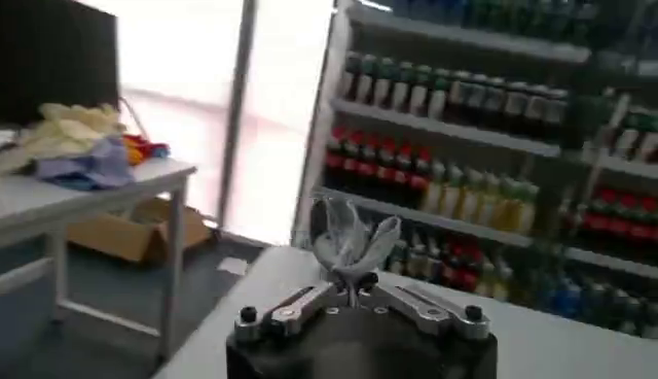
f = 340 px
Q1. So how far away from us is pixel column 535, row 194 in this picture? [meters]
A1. 1.297 m

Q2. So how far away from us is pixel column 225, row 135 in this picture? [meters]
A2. 2.156 m

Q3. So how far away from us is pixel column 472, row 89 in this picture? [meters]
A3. 1.287 m

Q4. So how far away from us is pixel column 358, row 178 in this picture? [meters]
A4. 1.430 m

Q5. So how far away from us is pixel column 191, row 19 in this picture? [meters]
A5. 2.043 m

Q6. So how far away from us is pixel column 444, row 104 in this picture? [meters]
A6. 1.337 m

